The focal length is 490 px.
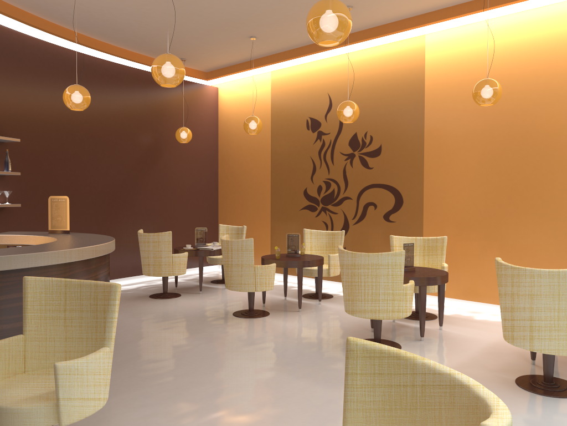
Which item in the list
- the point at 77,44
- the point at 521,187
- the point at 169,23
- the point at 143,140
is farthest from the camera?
the point at 143,140

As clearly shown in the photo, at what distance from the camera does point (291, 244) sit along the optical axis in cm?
690

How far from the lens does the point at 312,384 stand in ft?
13.0

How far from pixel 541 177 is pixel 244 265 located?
3.85 meters

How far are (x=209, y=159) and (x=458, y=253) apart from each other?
17.7 feet

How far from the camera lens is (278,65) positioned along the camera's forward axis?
346 inches

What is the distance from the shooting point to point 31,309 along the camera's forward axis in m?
2.96

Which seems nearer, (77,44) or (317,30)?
(317,30)

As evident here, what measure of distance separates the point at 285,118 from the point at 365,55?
1.90 metres

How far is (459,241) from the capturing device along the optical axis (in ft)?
22.4

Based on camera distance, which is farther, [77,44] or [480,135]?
[77,44]

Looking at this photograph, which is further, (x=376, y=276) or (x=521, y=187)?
(x=521, y=187)

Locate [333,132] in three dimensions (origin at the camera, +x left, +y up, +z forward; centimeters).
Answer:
(-84, 134, 825)

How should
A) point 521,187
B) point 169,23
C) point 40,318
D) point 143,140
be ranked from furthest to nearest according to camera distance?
point 143,140
point 169,23
point 521,187
point 40,318

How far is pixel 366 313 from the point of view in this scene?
469 cm

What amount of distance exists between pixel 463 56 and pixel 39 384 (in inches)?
250

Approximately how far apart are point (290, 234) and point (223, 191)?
3.60 metres

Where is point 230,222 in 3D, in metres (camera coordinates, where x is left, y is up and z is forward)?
(1.09, -0.19, 10.05)

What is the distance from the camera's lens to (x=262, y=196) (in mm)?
9416

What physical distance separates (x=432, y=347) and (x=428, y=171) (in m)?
2.97

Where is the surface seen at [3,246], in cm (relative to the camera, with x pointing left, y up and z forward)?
(301, -35, 528)

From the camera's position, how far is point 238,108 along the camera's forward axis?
386 inches

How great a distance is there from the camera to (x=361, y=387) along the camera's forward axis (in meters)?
1.64
